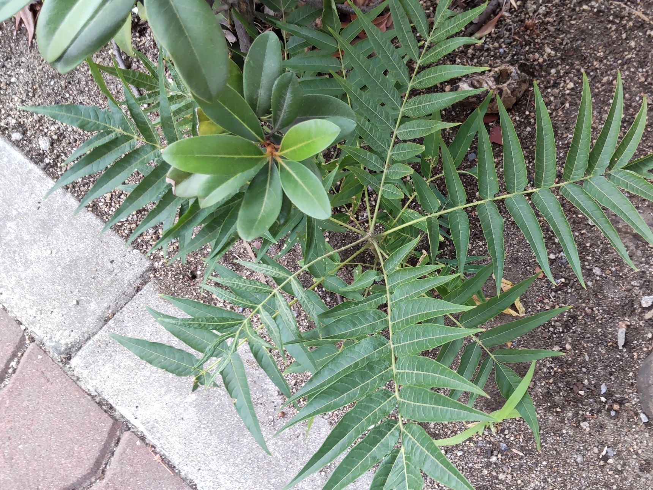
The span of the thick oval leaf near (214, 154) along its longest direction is 7 cm.
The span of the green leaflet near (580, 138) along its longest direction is 10 cm.
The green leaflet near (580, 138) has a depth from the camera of 53 cm.
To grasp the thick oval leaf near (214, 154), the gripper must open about 3 cm.
